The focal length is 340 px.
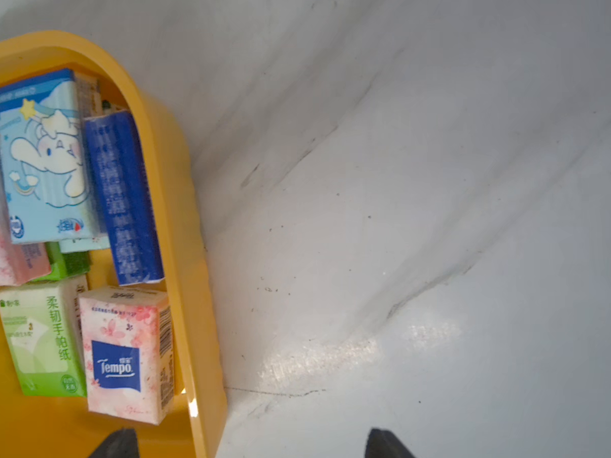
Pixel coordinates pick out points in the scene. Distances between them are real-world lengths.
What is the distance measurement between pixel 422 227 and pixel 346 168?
0.05m

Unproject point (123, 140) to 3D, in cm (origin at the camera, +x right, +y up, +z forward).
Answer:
(-8.1, 3.7, 14.3)

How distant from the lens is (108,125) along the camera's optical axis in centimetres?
14.2

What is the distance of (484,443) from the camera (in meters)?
0.20

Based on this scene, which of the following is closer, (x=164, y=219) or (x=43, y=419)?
(x=164, y=219)

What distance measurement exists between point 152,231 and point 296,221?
7.9 centimetres

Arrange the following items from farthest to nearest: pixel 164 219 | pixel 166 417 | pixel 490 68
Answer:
pixel 166 417
pixel 490 68
pixel 164 219

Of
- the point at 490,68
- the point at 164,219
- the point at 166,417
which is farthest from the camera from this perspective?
the point at 166,417

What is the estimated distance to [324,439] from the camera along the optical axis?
0.21 metres

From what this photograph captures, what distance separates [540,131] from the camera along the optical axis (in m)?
0.18

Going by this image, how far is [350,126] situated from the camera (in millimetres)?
186

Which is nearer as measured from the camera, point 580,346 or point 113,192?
point 113,192

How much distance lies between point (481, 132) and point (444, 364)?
11.4cm

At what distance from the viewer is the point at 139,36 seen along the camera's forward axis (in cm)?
18.9

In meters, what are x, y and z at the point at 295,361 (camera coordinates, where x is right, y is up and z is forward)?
(-0.007, -0.077, 0.207)

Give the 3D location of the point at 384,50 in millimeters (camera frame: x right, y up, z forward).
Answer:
(36, 80, 180)

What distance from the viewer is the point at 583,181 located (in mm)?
181

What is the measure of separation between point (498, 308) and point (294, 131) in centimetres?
13.6

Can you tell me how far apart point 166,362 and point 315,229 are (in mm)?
120

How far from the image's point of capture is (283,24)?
0.18 meters

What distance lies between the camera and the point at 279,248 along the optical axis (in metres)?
0.20

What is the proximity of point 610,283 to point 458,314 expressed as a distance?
6.6 cm
